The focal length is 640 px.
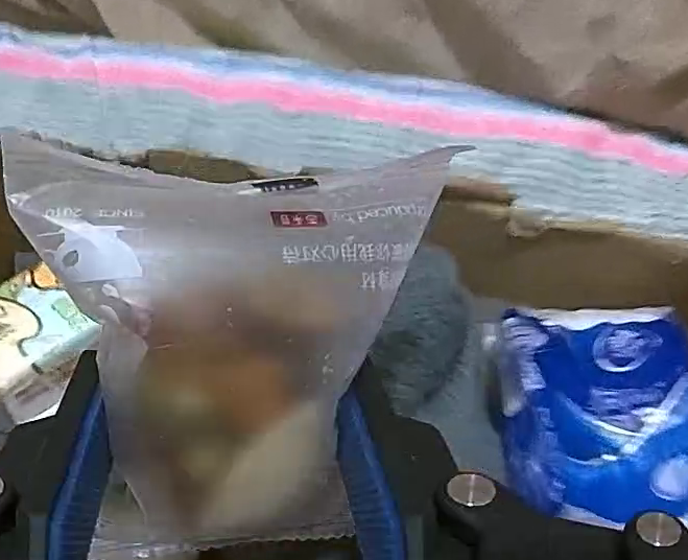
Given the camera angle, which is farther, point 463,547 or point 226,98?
point 226,98

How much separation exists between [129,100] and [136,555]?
220mm

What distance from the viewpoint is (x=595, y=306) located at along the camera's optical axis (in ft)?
0.637

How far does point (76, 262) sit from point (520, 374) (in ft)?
0.360

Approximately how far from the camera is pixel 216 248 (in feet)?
0.315

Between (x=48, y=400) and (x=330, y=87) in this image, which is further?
(x=330, y=87)

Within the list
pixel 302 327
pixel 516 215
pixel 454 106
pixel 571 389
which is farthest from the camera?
pixel 454 106

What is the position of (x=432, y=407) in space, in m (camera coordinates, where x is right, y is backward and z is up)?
(0.022, -0.153, -0.031)

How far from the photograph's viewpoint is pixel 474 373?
0.533 ft

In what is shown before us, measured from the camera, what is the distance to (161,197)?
0.309 feet

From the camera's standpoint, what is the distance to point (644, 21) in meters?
0.242

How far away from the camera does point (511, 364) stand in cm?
16.1

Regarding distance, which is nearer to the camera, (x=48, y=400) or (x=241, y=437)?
(x=241, y=437)

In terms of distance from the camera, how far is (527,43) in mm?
264

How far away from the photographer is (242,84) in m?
0.282

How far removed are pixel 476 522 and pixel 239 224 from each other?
0.056 metres

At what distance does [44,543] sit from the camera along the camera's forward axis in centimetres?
6.7

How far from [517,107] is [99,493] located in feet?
0.799

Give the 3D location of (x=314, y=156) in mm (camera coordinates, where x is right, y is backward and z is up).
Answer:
(-12, -265, 51)

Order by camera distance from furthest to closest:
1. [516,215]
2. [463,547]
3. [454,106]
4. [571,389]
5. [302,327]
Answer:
[454,106]
[516,215]
[571,389]
[302,327]
[463,547]

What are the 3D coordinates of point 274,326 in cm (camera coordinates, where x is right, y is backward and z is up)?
(-1.1, -10.1, -0.7)

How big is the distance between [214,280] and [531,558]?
0.060 metres

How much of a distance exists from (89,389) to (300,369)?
35 millimetres
